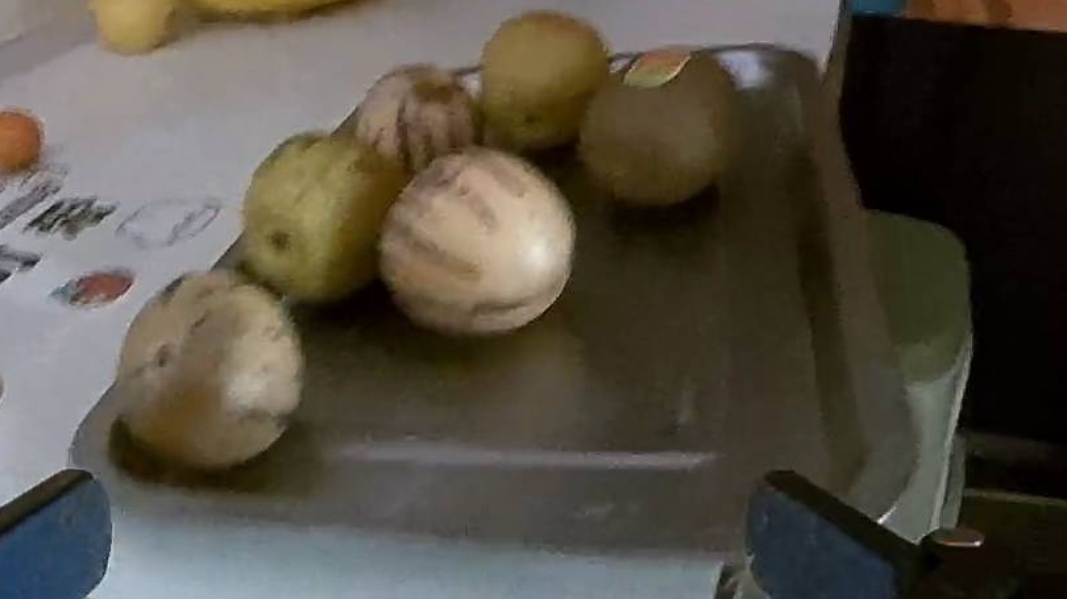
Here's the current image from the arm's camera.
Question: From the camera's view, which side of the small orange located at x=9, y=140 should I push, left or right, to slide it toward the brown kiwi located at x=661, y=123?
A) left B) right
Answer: A

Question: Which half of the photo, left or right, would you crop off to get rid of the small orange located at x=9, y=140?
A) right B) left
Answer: B

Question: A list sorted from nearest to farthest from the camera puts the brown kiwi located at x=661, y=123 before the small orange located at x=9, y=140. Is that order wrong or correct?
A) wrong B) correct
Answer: B

